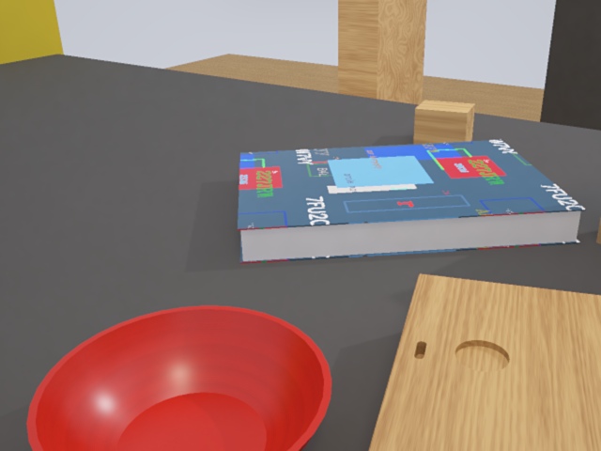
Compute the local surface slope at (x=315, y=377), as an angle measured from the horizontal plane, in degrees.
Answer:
64
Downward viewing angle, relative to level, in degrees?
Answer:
25
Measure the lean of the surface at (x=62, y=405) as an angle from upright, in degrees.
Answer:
32
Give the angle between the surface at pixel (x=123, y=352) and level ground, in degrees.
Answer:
58
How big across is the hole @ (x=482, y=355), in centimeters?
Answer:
2
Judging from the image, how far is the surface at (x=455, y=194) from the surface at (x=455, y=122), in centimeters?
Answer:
18
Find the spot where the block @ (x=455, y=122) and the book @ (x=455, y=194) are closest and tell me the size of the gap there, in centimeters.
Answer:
5
